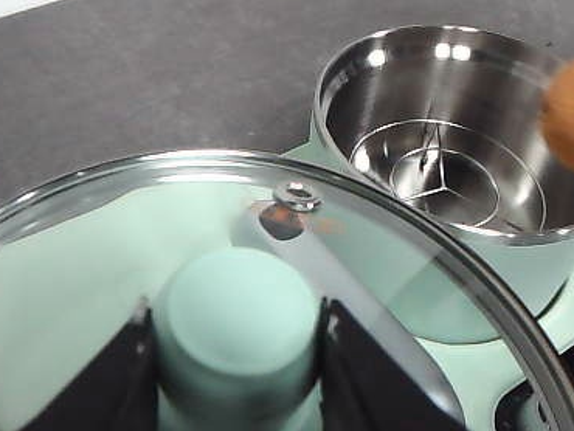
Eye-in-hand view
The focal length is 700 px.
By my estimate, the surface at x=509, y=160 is 16.4 inches from the camera.
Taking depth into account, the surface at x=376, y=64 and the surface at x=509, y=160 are 3.7 inches apart.
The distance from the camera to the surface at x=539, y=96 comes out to 16.0 inches.
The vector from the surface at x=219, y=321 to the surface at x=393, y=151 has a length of 12.6 inches.
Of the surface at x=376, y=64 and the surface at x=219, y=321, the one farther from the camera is the surface at x=376, y=64.
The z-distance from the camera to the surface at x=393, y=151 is 16.6 inches.
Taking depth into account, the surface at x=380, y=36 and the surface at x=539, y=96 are 3.8 inches apart.
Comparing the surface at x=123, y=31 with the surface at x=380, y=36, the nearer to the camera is the surface at x=380, y=36.
